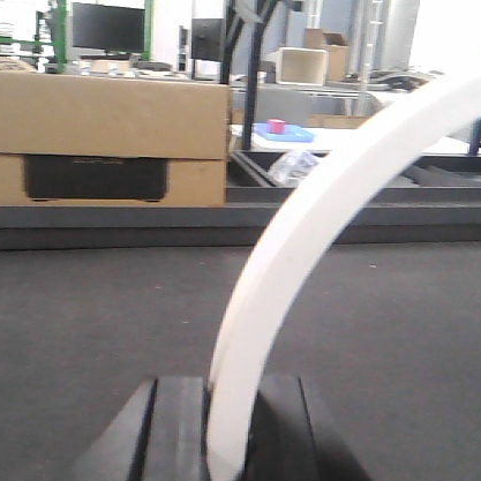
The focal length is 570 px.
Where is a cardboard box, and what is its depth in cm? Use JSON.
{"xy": [36, 138], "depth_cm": 91.6}
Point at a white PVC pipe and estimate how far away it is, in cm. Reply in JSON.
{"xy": [340, 185], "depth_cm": 9.3}
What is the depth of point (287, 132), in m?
2.291
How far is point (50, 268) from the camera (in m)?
0.899
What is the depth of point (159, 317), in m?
0.777
